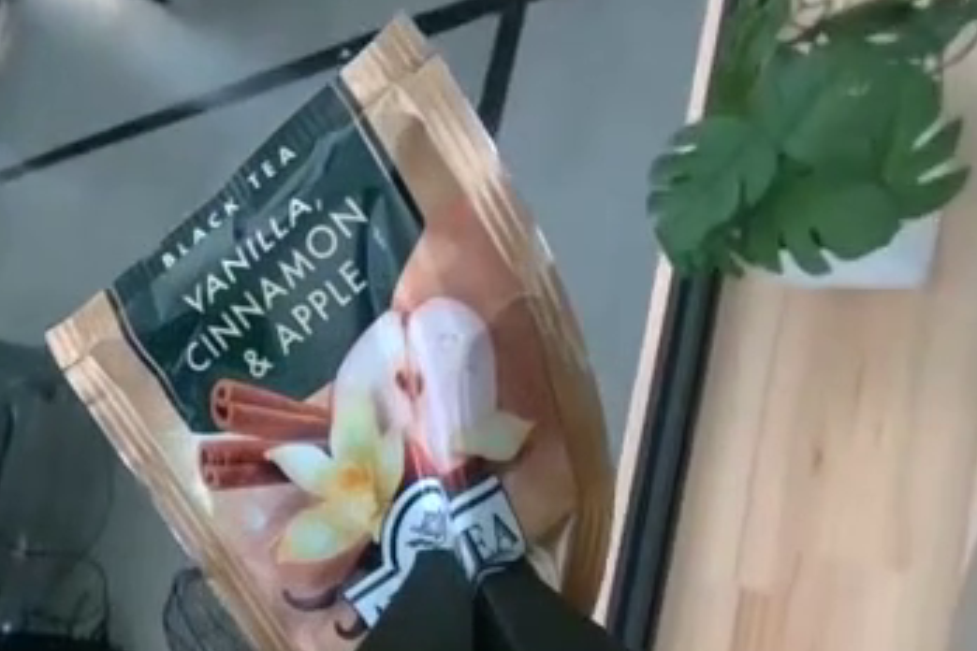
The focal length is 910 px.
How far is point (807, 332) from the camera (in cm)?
44.4
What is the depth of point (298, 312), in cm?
11.6
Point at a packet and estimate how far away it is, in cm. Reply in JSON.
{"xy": [321, 363], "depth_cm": 11.6}
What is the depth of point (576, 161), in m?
1.718
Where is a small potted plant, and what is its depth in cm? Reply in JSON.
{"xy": [809, 178], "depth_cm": 33.5}
